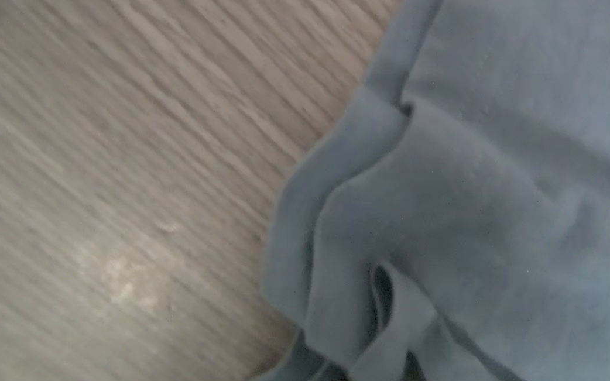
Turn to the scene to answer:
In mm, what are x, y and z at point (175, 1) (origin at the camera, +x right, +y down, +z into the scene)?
(-27, -39, 88)

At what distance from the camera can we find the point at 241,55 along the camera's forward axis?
0.09 metres

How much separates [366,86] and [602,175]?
0.06 m

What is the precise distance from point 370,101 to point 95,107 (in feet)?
0.19

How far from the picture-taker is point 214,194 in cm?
9.5

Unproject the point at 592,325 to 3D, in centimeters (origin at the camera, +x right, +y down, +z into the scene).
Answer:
(7.4, 3.3, 9.3)

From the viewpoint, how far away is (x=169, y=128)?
9.3 cm

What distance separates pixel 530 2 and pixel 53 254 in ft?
0.40

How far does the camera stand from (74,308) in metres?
0.10

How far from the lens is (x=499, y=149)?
0.290ft

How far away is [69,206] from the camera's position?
0.10 m

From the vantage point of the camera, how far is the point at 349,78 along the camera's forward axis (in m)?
0.09

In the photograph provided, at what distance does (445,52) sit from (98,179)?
0.269ft

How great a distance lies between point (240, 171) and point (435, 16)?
0.06 meters

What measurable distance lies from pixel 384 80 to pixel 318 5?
0.02 metres

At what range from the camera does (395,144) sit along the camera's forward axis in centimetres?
8.9

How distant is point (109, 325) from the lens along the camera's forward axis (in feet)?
0.33

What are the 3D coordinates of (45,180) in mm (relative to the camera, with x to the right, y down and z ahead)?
(-53, -3, 95)
